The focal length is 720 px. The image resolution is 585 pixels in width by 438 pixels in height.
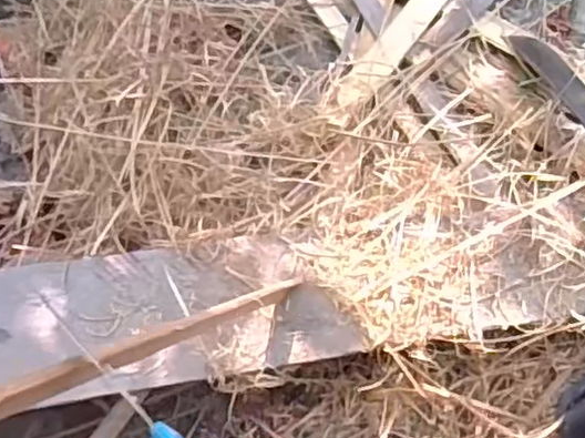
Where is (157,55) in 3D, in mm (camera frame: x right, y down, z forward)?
(-129, -166, 758)

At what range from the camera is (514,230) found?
0.609 m

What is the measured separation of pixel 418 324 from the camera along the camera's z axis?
595 mm

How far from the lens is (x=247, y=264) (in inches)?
24.32

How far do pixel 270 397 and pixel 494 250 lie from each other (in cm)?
26.8

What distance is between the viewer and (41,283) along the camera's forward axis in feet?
2.049

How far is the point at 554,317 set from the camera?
0.589 metres

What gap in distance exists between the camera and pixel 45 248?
2.530ft

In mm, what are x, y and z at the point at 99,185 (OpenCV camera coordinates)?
(-178, -34, 741)

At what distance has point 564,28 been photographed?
0.804 m

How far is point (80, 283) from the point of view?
0.622m

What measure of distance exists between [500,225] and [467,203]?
35 mm

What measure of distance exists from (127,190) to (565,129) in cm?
45.4

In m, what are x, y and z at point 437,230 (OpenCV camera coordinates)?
(0.125, 0.009, 0.601)

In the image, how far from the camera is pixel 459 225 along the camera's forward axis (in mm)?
606

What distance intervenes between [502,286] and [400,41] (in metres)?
0.314
